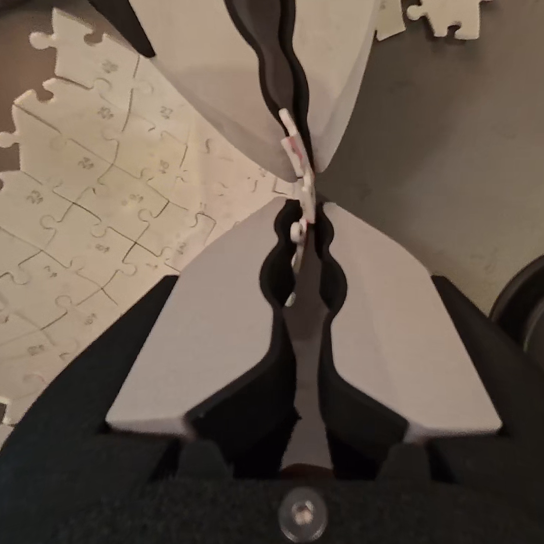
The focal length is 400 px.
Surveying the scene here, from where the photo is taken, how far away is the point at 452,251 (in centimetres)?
15.3

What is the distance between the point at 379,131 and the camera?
0.522 ft

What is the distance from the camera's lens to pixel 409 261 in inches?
3.79

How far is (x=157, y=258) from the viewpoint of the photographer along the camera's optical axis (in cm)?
17.8

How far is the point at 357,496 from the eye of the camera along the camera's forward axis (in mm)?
53

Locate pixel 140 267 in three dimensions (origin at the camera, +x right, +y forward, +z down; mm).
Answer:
(-54, 176, -4)

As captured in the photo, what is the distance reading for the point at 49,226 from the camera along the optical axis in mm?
163

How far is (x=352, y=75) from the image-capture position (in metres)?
0.11

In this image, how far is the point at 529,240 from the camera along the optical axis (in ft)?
0.47

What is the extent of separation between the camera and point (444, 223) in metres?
0.15
